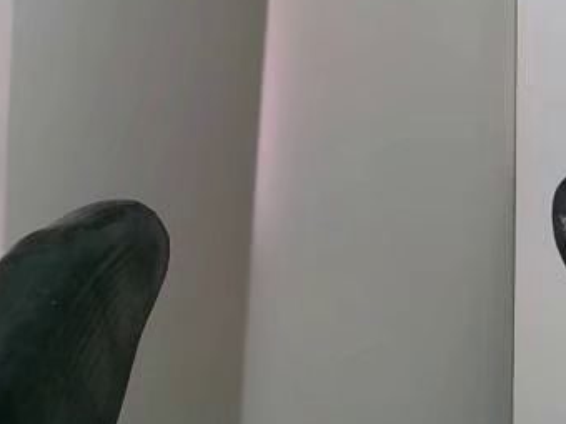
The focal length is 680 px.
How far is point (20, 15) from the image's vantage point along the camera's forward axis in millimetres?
817

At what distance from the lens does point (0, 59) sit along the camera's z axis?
822 mm

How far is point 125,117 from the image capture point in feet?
2.895

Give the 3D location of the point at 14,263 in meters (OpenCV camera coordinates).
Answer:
(-0.029, 0.005, 0.073)

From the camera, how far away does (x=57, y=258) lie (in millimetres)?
74

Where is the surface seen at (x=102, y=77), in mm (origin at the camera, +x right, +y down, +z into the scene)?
(-236, -177, 869)

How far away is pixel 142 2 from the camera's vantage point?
877 mm

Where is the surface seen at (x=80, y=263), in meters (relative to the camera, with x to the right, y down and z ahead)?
(-0.022, 0.005, 0.075)

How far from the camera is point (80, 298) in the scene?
0.238 ft

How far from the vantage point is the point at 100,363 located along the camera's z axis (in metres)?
0.077

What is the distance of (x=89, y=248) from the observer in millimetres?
77

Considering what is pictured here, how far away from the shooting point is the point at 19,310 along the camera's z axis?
6.7 cm
